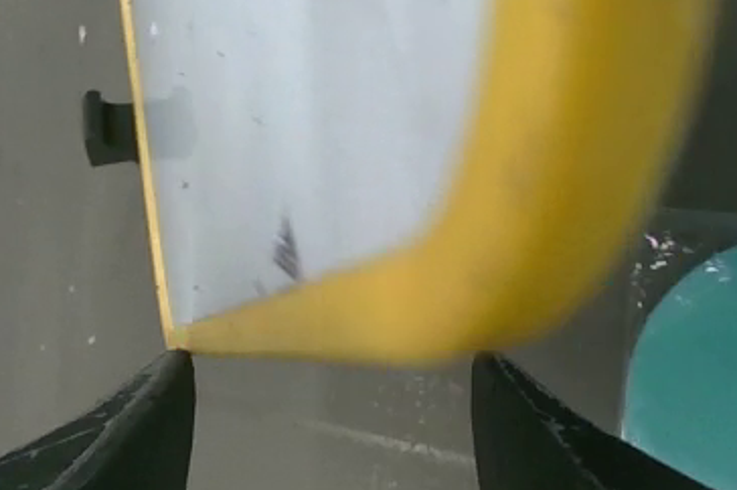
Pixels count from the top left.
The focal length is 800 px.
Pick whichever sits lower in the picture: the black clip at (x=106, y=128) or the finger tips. the finger tips
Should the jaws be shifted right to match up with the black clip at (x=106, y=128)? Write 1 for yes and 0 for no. 0
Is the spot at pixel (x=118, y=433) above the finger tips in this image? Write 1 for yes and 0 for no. 0
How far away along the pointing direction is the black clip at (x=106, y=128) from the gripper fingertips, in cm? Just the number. 9.2
